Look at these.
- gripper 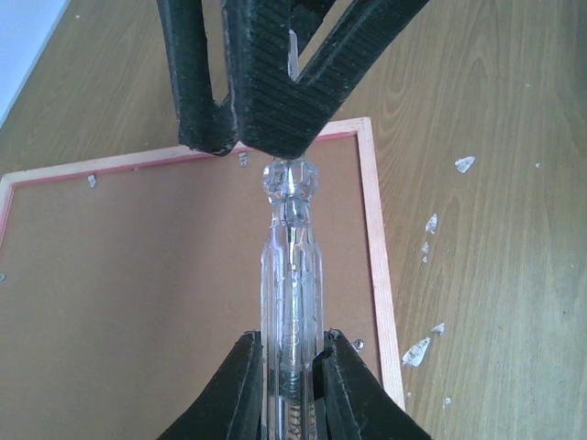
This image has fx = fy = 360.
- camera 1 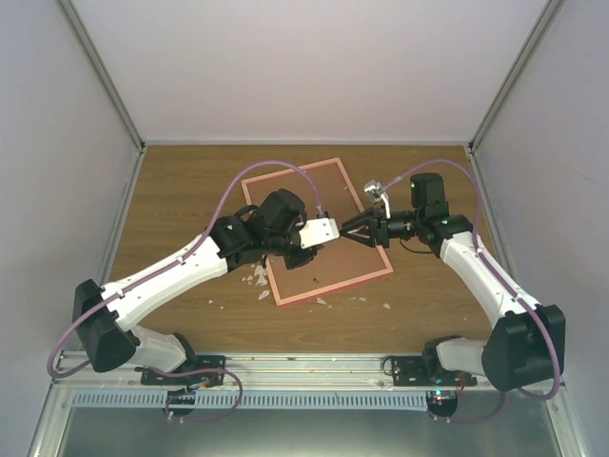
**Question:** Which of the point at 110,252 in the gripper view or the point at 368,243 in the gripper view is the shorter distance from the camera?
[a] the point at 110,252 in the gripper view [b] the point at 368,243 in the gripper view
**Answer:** b

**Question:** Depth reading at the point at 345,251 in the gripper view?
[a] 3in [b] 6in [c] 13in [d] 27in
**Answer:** c

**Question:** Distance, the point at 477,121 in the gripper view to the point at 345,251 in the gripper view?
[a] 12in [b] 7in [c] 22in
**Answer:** b

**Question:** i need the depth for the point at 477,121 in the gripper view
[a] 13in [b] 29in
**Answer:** a

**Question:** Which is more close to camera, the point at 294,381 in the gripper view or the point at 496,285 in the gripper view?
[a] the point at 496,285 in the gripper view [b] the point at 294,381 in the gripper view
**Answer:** b

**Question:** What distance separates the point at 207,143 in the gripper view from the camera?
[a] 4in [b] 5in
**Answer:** a

